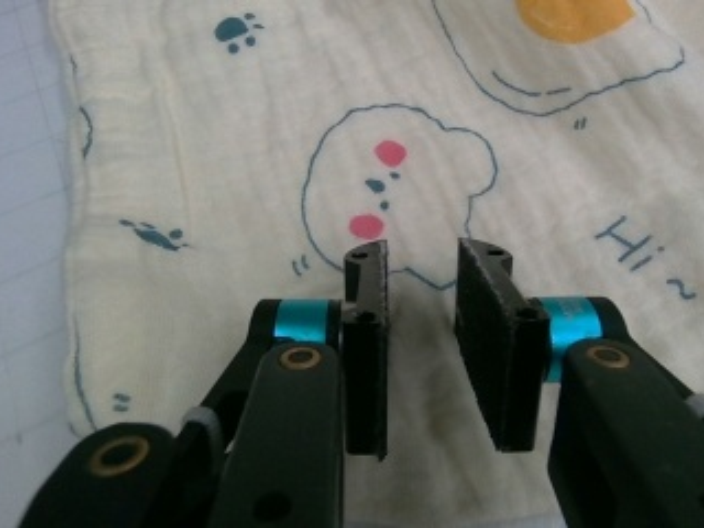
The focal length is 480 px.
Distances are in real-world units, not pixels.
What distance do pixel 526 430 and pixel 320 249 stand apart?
0.189 ft

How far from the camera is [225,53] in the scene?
14.8 centimetres

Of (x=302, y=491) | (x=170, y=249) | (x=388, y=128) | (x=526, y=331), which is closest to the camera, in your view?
(x=302, y=491)

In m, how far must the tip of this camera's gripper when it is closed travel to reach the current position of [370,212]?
0.026

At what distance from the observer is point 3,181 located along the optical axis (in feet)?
0.454

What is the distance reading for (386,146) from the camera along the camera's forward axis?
0.132 m

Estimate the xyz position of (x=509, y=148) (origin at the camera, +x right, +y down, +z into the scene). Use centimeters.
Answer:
(4.3, -3.1, 12.8)

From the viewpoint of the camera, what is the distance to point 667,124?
0.126 meters

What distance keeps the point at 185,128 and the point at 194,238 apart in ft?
0.149

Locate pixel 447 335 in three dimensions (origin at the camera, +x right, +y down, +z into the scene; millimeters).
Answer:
(19, 14, 96)

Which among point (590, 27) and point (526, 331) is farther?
point (590, 27)

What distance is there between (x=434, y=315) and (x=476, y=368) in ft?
0.057

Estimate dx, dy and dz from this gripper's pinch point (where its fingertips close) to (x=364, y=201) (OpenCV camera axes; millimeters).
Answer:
(-11, -23, 15)

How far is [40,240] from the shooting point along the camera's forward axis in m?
0.130

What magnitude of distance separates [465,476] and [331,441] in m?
0.044

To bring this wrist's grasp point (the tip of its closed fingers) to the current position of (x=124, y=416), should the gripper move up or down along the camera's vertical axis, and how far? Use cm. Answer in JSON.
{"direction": "down", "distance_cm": 2.3}

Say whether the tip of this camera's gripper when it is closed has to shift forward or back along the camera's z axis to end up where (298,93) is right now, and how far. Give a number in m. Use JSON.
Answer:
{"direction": "forward", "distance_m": 0.029}

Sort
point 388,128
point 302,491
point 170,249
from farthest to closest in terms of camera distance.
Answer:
point 388,128
point 170,249
point 302,491

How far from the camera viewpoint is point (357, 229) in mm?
122

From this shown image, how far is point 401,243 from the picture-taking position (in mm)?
114

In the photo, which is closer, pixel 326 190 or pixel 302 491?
pixel 302 491

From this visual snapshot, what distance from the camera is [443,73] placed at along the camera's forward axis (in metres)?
0.139

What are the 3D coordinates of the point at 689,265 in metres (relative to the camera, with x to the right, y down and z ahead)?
(0.081, 0.000, 0.111)

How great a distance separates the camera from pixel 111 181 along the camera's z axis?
0.135m

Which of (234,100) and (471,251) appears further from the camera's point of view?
(234,100)

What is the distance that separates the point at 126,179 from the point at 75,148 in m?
0.021

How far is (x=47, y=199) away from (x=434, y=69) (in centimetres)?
11.5
